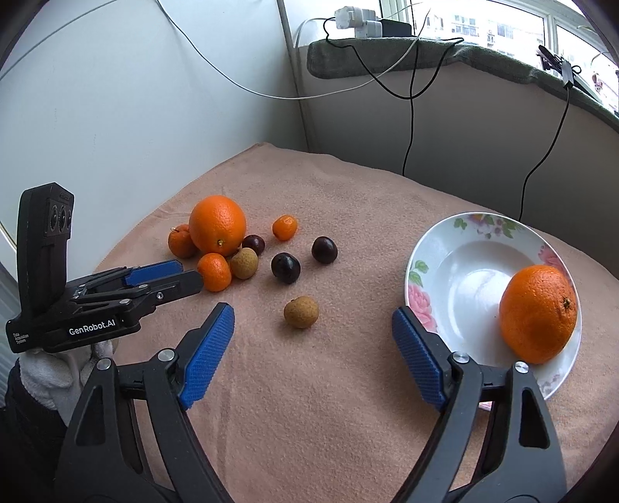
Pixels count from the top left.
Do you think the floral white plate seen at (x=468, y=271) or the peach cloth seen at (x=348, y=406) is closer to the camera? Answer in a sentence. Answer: Comparing the floral white plate seen at (x=468, y=271) with the peach cloth seen at (x=348, y=406), the nearer to the camera is the peach cloth.
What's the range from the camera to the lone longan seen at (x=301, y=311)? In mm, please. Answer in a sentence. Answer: The lone longan seen at (x=301, y=311) sits 172 mm from the camera.
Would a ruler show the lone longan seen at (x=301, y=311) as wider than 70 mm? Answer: no
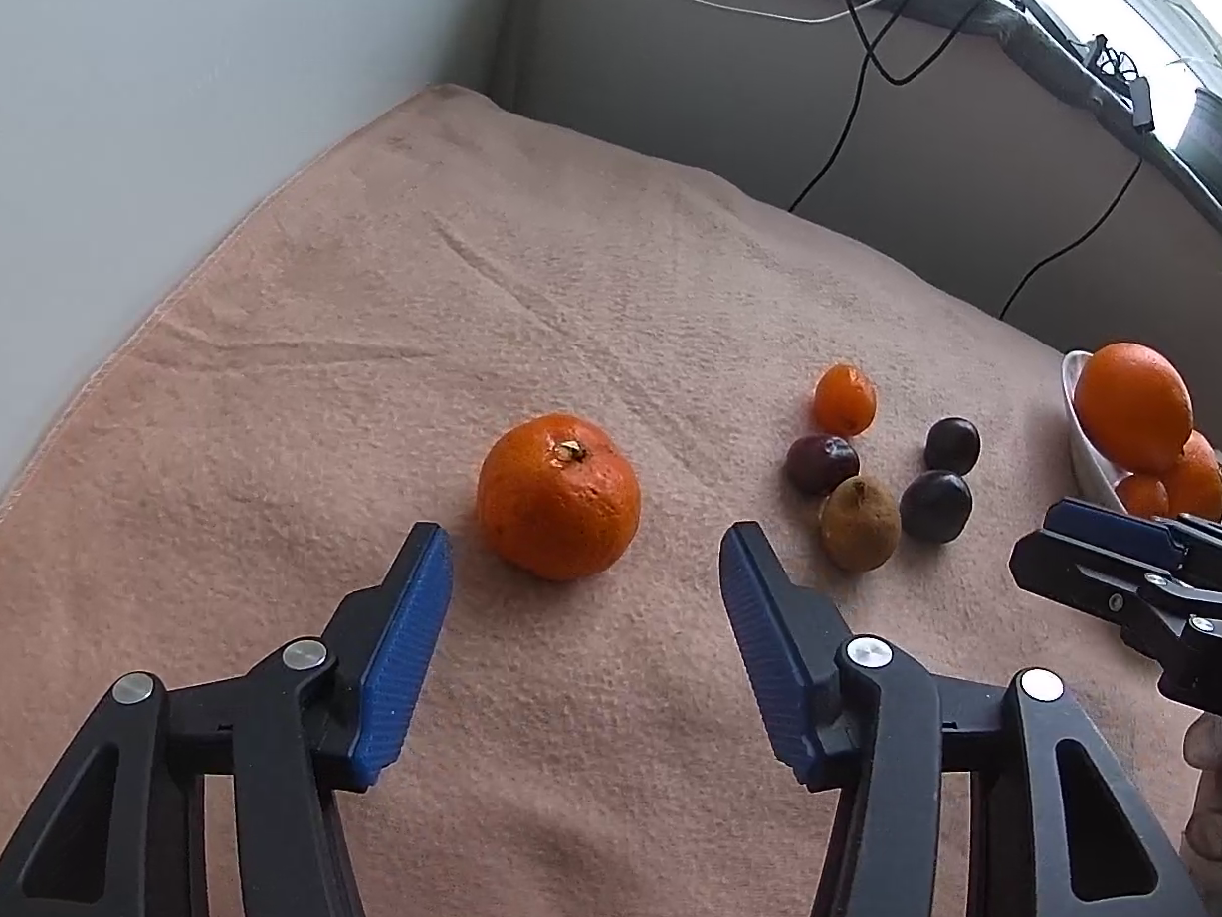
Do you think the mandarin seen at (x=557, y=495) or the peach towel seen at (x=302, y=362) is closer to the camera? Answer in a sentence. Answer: Comparing the mandarin seen at (x=557, y=495) with the peach towel seen at (x=302, y=362), the nearer to the camera is the mandarin.
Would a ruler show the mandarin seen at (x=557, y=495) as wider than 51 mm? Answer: no
